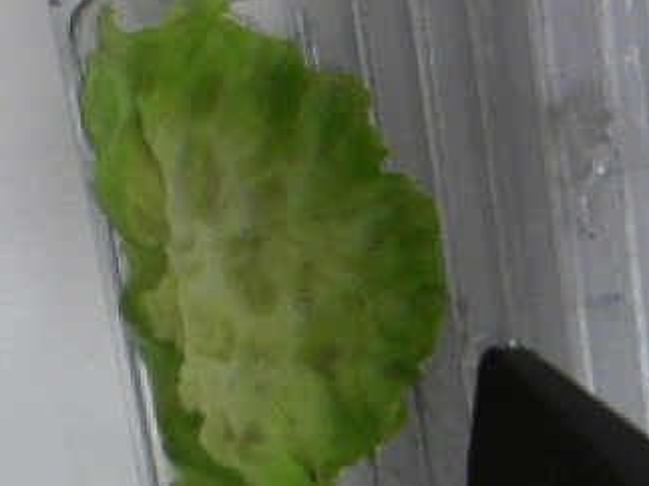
If you measured from the camera, how much farther would the spot at pixel <485, 157> be than the spot at pixel <111, 47> in meters? Leave out the unit.
Answer: 0.059
camera to the spot at pixel <617, 432> distance pls
(Unit: meters) Leave out the unit.
Answer: 0.102
How far off is the spot at pixel <27, 400> from whoever took this picture in meters? Leave out the unit.
Answer: 0.209
